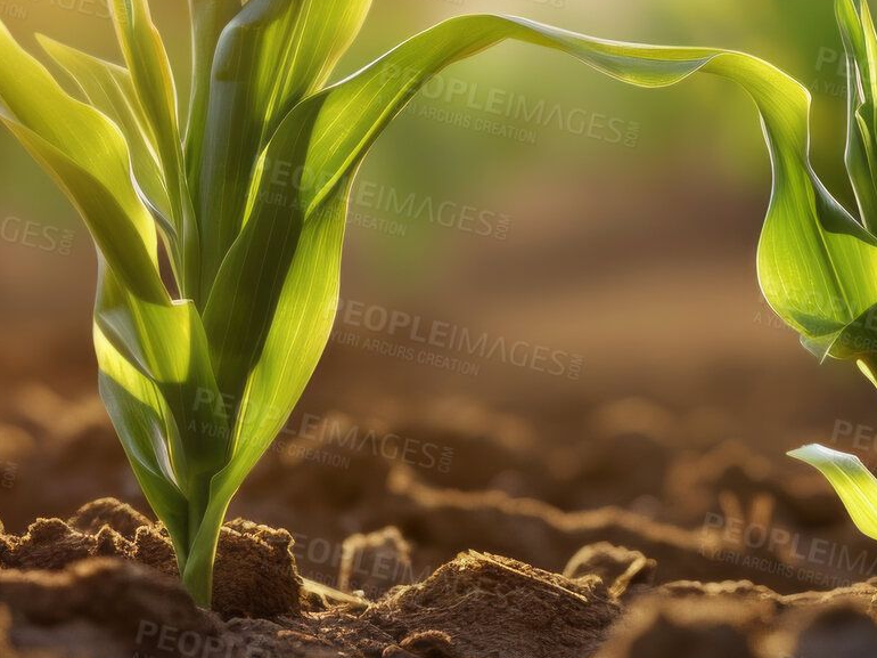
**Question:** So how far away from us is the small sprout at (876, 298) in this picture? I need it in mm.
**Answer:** 375 mm

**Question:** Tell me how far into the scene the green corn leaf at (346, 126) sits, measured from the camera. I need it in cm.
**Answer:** 34.5 cm

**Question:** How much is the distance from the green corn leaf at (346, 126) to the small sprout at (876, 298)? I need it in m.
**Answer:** 0.145 m

